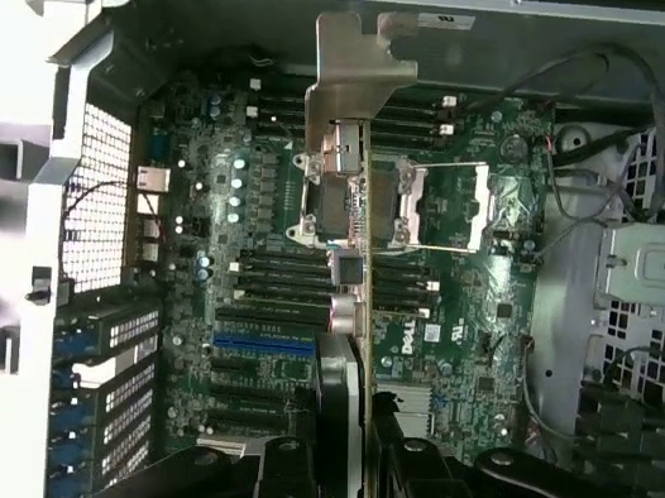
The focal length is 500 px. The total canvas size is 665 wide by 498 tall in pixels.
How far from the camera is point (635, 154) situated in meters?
0.383

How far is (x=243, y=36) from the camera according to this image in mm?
319

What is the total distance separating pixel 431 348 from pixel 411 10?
0.240 meters

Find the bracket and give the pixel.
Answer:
(357, 72)

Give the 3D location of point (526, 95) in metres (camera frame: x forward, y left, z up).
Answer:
(0.380, -0.145, 0.115)

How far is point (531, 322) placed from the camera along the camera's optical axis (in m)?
0.388

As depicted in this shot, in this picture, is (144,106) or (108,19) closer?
(108,19)

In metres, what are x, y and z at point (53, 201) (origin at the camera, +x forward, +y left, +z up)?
(0.236, 0.135, 0.023)

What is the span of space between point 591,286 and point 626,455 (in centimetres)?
13.5

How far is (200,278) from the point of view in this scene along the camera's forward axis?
381 mm

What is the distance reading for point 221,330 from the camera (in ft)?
1.267

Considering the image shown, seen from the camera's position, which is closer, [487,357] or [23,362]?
[23,362]

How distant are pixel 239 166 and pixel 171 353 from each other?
157 millimetres

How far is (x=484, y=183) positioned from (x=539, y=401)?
0.625 feet

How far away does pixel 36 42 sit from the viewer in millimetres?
402

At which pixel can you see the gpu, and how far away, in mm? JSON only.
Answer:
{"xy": [344, 334], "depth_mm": 157}

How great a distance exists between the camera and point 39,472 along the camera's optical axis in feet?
0.780

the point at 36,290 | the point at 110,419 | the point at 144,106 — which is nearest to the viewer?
the point at 36,290

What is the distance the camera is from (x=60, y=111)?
9.88 inches
